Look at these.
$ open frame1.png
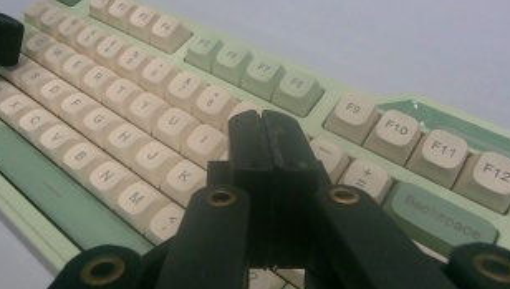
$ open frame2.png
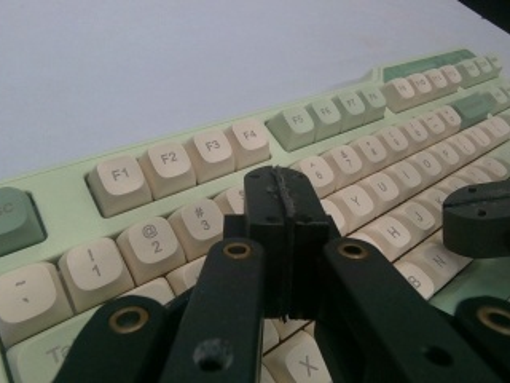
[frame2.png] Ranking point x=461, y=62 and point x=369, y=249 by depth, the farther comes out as point x=461, y=62.
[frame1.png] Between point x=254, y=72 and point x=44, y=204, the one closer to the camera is point x=44, y=204.
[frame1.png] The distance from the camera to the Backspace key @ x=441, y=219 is 128 millimetres.
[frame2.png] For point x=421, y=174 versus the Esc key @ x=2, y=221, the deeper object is point x=421, y=174.
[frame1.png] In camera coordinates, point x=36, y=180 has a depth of 153 millimetres.
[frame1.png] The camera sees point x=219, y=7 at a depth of 275 millimetres.
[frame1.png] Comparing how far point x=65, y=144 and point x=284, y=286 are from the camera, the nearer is point x=284, y=286.
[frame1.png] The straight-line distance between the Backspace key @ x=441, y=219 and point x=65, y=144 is 159 millimetres.
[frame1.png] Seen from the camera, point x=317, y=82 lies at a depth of 167 millimetres.
